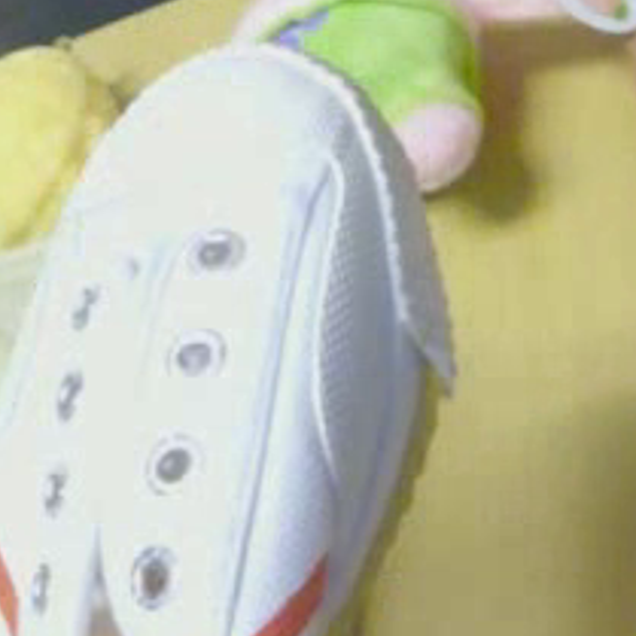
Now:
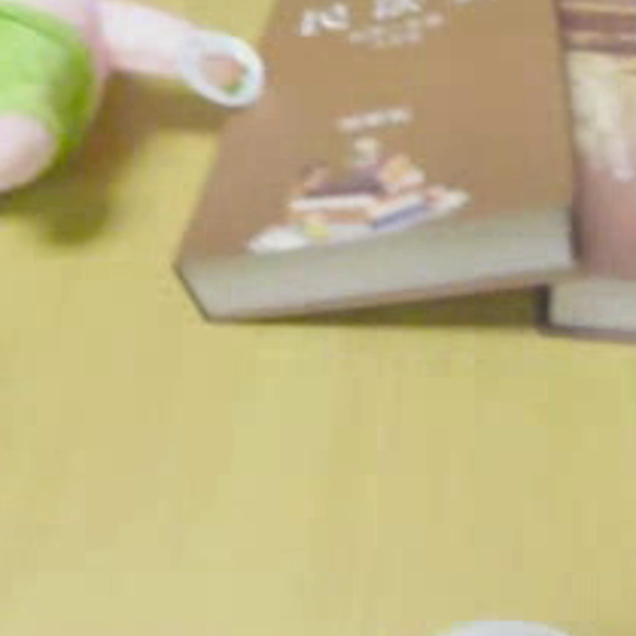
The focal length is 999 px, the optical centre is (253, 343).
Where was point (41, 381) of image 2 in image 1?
[563, 371]
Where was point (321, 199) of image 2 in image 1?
out of view
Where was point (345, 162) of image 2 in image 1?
out of view
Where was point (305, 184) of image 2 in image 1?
out of view
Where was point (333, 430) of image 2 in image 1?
out of view
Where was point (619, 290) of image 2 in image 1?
out of view
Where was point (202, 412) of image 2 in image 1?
out of view
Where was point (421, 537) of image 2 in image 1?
out of view
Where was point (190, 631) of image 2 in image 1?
out of view
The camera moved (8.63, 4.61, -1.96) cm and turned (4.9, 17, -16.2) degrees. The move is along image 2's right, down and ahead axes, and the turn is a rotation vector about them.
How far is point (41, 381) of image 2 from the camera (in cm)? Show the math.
Same point in image 1: (563, 371)
Lens distortion: too large to triangulate
Depth by eye ~ 42.5 cm
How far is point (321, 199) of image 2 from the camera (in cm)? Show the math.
Same point in image 1: out of view, so can't triangulate
Depth by eye ~ 40.1 cm
